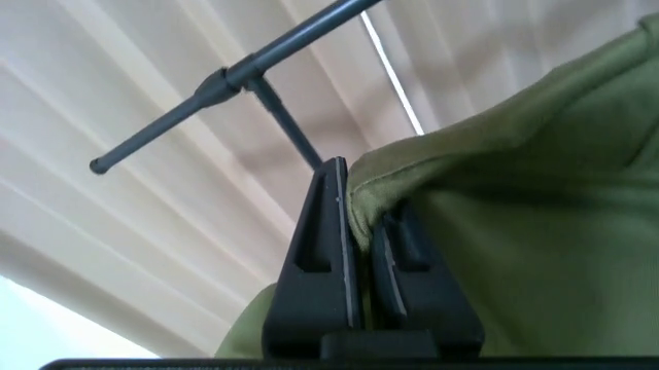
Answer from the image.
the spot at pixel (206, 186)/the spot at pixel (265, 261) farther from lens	The spot at pixel (265, 261)
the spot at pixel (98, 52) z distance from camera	54.6 cm
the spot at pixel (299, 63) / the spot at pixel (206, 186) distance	35.0 cm
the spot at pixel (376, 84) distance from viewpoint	56.9 cm
